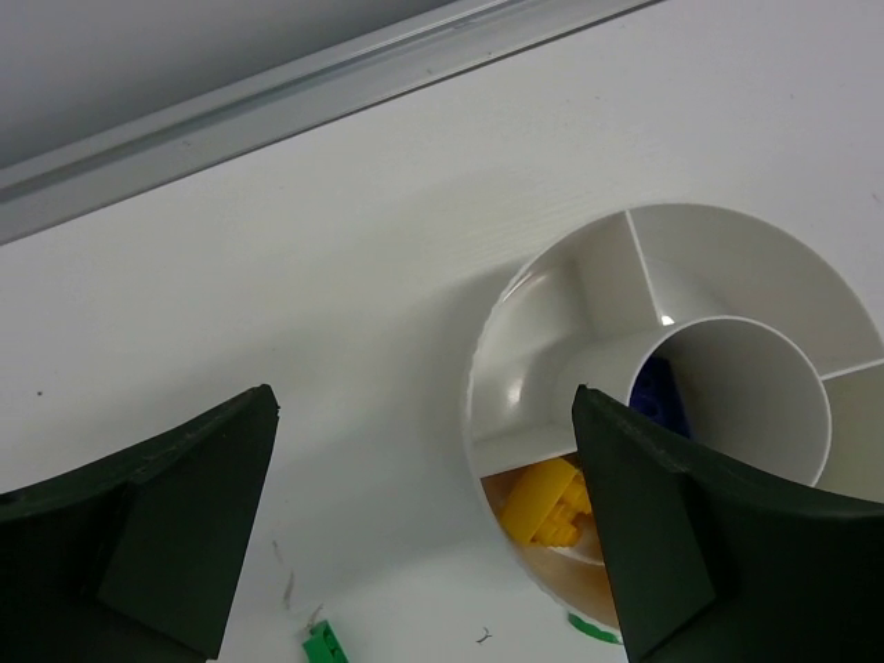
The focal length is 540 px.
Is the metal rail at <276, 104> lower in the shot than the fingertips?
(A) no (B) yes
A

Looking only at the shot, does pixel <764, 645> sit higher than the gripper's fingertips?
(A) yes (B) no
B

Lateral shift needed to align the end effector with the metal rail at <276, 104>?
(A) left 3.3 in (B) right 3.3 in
A

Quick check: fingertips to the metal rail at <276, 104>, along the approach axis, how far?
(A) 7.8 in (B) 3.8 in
A

